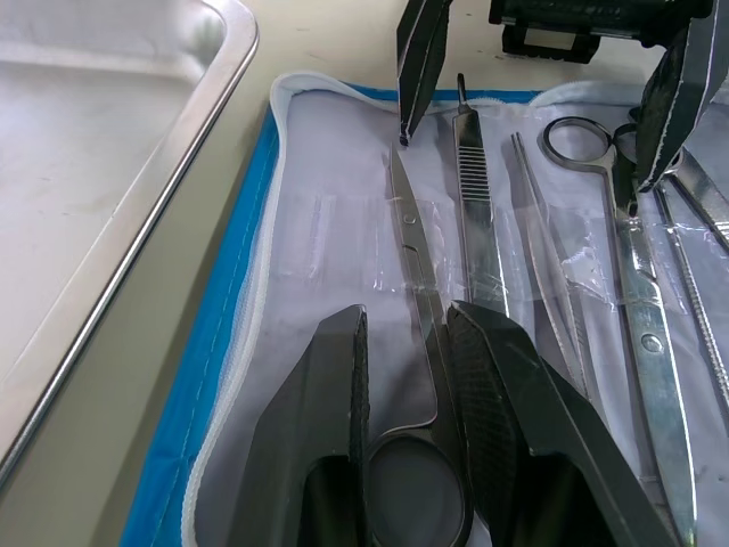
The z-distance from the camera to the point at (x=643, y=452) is 9.3 centimetres.
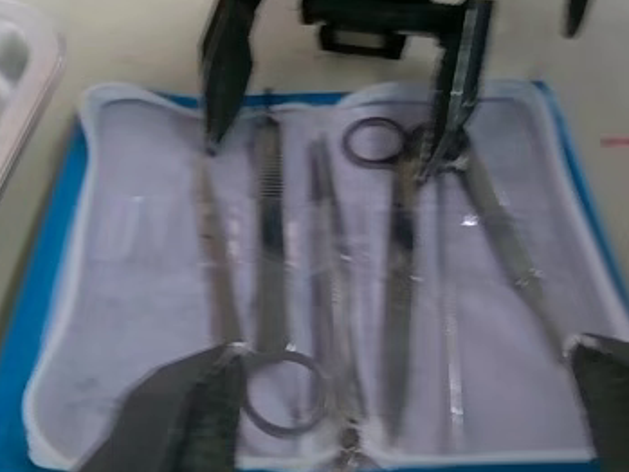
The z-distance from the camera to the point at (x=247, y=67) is 26.8 centimetres.
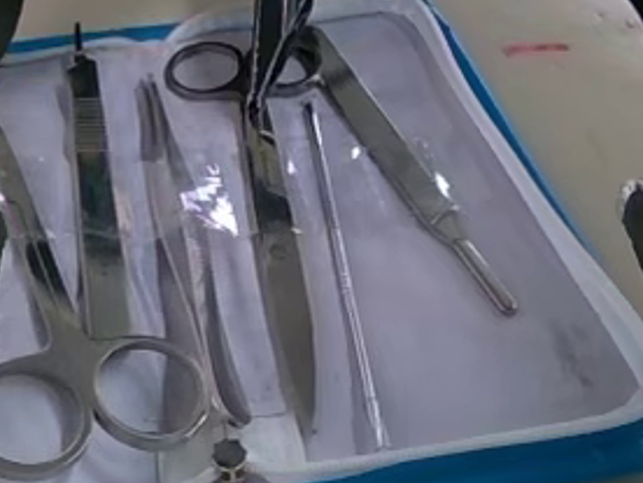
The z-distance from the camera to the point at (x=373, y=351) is 19.1 centimetres.
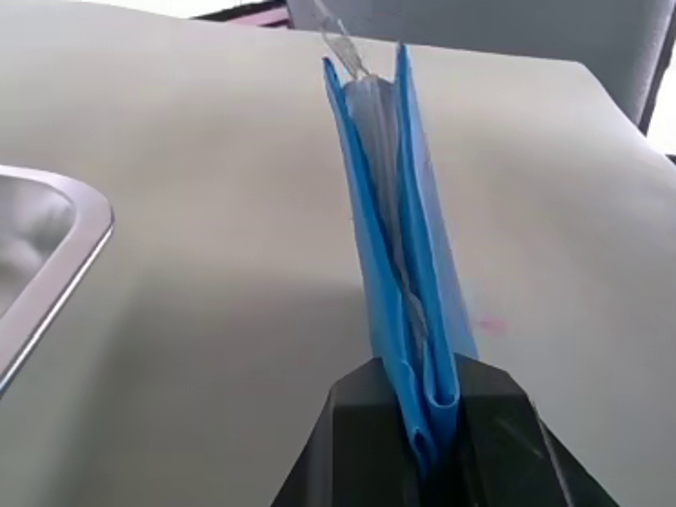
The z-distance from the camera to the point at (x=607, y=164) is 39.0 centimetres.
